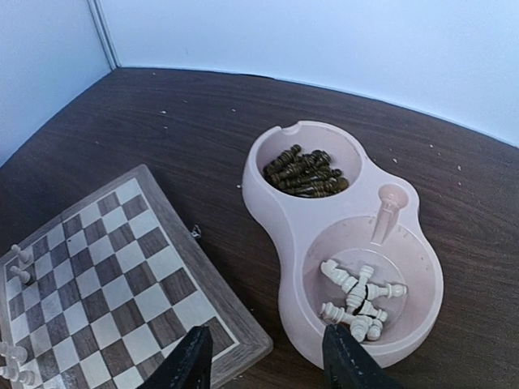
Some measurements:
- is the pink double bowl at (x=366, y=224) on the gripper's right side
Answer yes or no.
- yes
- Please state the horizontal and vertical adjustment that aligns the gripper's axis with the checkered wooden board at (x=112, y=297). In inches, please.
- left: 6.1 inches; down: 4.1 inches
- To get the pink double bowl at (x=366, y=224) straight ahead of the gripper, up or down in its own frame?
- down
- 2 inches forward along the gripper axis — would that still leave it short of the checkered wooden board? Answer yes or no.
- yes
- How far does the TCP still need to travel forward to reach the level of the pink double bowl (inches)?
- 6.2 inches
